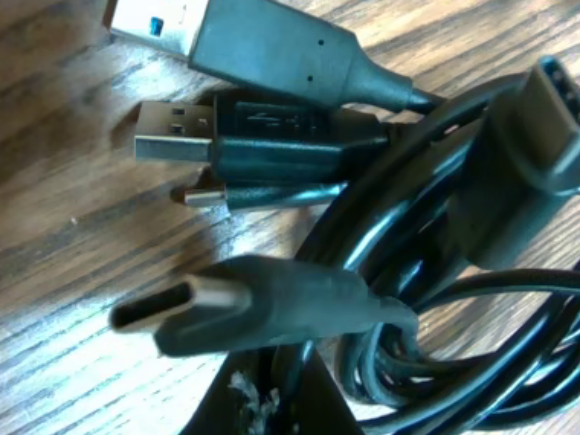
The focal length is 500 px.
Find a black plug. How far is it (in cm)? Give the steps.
Position in the image: (524, 167)
Opposite edges: (479, 131), (562, 203)
Span in pixels = √((562 - 479)² + (203 - 131)²) = 110 px
Real span ≈ 1.6 cm
Depth = focal length × real span / span in pixels = 500 × 1.6 / 110 = 7.3 cm
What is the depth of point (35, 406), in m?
0.097
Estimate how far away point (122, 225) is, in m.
0.092
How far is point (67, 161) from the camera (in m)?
0.083
